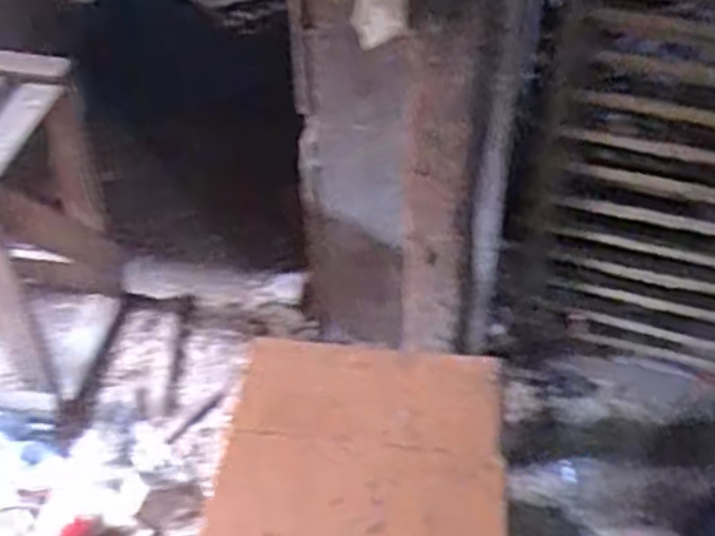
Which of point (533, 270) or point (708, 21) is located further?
point (533, 270)

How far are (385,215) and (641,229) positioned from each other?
50.6cm

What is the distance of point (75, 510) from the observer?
1548 millimetres

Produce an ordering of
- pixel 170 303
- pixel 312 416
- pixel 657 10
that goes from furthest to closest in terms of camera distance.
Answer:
pixel 170 303, pixel 657 10, pixel 312 416

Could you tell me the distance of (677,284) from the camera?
66.60 inches

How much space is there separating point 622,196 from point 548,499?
1.890 feet

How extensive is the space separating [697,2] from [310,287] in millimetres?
913

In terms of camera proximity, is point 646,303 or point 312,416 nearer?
point 312,416

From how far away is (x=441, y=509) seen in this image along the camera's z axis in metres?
1.11

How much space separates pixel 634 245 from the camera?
66.09 inches

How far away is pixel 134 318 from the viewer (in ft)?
6.14

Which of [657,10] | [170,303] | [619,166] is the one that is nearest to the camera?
[657,10]

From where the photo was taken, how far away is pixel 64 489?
157.2 cm

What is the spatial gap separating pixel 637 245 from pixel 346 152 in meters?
0.62

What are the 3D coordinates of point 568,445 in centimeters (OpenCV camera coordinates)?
(41.5, 35.0, 169.7)

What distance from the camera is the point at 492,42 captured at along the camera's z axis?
3.483ft

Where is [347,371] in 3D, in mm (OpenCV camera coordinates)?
(-14, 158, 1318)

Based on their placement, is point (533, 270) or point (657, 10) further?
point (533, 270)

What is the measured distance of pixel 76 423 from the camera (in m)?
1.67

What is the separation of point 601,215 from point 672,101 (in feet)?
0.82

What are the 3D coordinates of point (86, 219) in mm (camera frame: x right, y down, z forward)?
(-495, -87, 1599)

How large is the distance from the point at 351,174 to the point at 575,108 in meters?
0.40

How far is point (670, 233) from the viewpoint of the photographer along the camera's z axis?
1649 millimetres
